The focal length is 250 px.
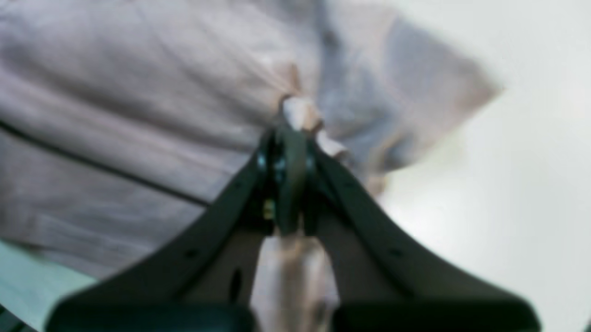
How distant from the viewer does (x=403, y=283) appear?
0.05 metres

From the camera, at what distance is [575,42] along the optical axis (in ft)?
0.47

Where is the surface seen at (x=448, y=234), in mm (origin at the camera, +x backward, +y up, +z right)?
(-159, -43, 96)

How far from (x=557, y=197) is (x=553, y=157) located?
25mm

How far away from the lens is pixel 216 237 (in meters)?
0.06

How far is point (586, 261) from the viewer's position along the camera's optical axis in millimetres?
159

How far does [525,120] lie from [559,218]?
6.6 cm

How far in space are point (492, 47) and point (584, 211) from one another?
11.8 cm

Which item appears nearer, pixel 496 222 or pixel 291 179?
pixel 291 179

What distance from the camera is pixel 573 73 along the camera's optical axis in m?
0.15

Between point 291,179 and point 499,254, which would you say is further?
point 499,254

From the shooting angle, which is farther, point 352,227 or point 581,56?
point 581,56

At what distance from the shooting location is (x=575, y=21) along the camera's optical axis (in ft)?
0.47

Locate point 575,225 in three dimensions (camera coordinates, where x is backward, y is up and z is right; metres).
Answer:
(-0.156, -0.037, 0.176)

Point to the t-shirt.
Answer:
(139, 92)

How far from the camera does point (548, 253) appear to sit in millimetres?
159

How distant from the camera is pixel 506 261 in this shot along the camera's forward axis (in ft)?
0.53
